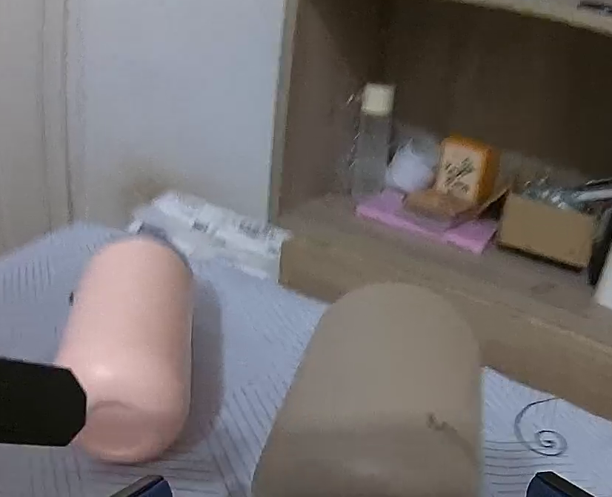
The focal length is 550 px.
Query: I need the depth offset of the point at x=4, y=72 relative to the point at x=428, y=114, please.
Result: 31.0 cm.
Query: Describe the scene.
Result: Two smooth, rounded cylindrical objects, one pink and one taupe, lie on a pale patterned cloth. Behind them is a wooden shelf holding a clear bottle, an orange box, a cardboard box and other small items. A white plastic package lies near the wall.
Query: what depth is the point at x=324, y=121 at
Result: 71.8 cm.
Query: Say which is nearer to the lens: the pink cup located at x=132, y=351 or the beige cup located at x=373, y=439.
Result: The beige cup.
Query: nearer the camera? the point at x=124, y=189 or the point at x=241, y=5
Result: The point at x=241, y=5.
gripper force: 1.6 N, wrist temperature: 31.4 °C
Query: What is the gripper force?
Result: 1.6 N
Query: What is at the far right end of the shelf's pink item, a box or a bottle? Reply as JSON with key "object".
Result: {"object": "box"}
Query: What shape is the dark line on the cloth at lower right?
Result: A curling spiral
